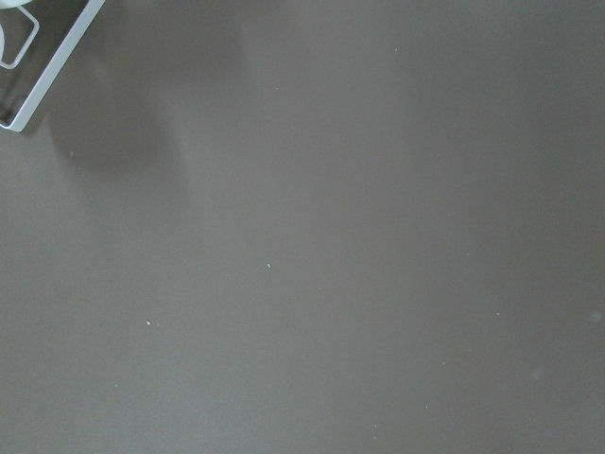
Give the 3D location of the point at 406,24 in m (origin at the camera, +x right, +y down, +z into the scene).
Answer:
(0.082, -0.164, 0.351)

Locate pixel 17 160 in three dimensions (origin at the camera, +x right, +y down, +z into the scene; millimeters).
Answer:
(-235, -57, 361)

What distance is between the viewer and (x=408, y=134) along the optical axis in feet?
1.16

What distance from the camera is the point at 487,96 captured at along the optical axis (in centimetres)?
35.0

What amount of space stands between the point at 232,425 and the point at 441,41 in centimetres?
35.3

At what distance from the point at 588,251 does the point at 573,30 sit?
0.576ft

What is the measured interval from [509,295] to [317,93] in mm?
223

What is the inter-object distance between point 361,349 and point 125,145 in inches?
9.98

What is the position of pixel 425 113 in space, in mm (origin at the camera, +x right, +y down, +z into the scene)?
(98, -93, 351)

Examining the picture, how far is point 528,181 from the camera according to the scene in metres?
0.35

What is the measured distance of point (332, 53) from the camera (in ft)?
1.16

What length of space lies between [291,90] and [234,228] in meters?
0.12

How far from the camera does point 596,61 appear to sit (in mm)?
347

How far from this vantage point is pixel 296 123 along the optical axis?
0.35 meters

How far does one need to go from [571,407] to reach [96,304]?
1.289 feet

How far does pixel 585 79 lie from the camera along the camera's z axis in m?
0.35

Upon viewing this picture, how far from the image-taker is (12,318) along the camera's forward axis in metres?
0.36

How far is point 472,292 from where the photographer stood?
352 millimetres
